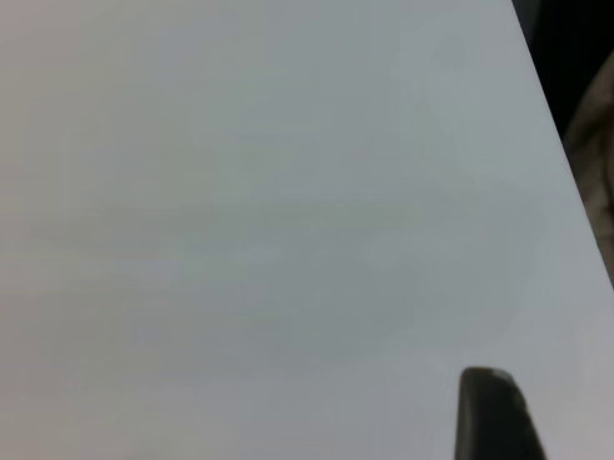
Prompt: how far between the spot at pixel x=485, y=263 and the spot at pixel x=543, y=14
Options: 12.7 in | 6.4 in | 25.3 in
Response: 25.3 in

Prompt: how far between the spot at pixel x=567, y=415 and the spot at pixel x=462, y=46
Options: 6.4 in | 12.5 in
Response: 12.5 in

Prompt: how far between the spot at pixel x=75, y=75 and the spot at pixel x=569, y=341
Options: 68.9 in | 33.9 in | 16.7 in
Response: 16.7 in

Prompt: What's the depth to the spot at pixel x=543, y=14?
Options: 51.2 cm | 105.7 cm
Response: 105.7 cm

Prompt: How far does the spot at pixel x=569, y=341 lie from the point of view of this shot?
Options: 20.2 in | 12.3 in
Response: 20.2 in

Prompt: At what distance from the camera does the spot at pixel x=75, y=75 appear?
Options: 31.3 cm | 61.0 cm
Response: 61.0 cm

